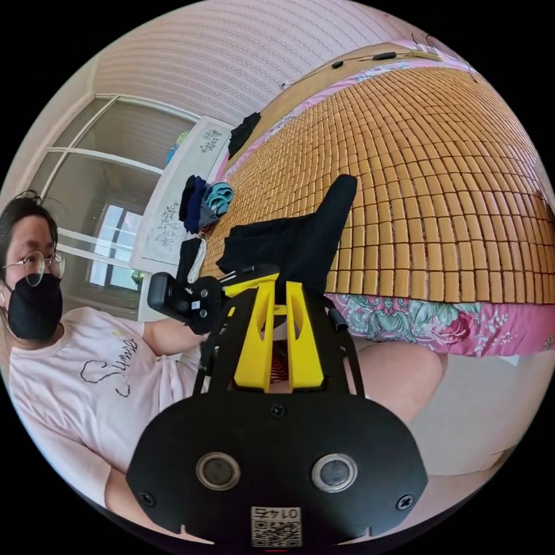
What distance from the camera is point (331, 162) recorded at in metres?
0.346

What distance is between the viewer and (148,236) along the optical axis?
3.684ft

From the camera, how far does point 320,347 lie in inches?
2.82

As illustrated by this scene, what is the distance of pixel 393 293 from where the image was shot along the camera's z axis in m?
0.207

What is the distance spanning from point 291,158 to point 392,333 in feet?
2.062

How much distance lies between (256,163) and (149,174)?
4.226 ft

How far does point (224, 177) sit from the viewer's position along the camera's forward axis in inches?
49.36

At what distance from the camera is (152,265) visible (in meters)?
1.180

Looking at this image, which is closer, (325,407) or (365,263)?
(325,407)

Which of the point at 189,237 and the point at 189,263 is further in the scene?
the point at 189,237

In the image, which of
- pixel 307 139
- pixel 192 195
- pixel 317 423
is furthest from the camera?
pixel 192 195

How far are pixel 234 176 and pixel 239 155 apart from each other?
0.338m

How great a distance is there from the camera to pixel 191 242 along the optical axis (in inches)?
38.51

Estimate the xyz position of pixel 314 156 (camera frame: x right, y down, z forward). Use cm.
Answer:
(11.1, -39.3, 40.4)

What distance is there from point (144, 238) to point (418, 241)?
5.585 ft

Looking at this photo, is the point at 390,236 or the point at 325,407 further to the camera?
the point at 390,236

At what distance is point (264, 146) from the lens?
73.7 cm

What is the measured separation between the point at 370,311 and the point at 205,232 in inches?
42.67

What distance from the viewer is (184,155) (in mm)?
1176

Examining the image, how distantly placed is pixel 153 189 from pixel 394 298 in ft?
6.396

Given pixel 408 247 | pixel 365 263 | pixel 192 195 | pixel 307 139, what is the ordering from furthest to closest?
pixel 192 195, pixel 307 139, pixel 365 263, pixel 408 247

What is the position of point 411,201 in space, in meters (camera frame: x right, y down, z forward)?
(0.219, -0.136, 0.194)

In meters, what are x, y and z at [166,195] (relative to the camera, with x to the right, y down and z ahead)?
(-1.035, -0.820, 1.159)
